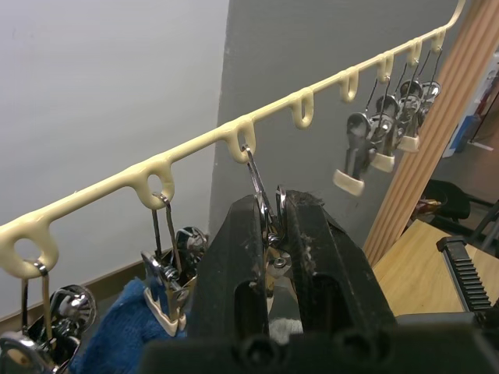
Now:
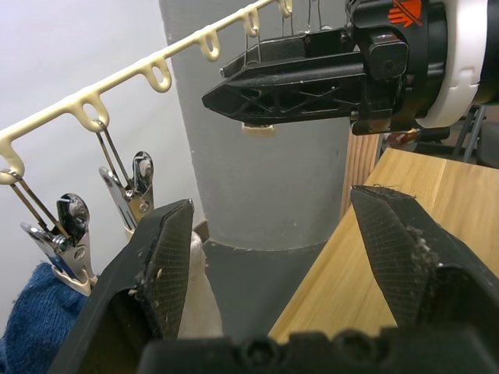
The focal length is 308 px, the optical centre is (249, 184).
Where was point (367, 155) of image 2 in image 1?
[398, 223]
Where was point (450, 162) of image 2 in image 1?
[479, 252]
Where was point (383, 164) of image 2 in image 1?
[411, 235]
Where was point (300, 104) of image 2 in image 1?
moved
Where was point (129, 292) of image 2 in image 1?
on the gripper
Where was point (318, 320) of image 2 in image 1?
out of view
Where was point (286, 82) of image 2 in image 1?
moved
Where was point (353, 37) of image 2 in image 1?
moved
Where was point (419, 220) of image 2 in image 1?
on the gripper
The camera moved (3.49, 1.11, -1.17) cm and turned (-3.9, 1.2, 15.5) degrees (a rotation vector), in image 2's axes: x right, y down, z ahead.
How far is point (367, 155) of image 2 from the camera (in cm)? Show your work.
In image 1: (398, 223)
Lens distortion: small
With the camera's turn undone = (398, 223) rotated by (3.9, -1.2, -15.5) degrees = (392, 162)
Shift in x = 392 - 367 = 25 px
Pixels from centre = 392 - 249 = 143 px
Depth = (focal length × move right - pixels from centre × move ahead) / shift = (308 × 3.49 - 143 × (-1.17)) / 25 = (1074.92 - (-167.31)) / 25 = 1242.23 / 25 = 49.7 cm
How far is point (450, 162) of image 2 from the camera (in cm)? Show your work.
In image 1: (479, 252)
Lens distortion: too large to triangulate
Depth ≈ 50.0 cm
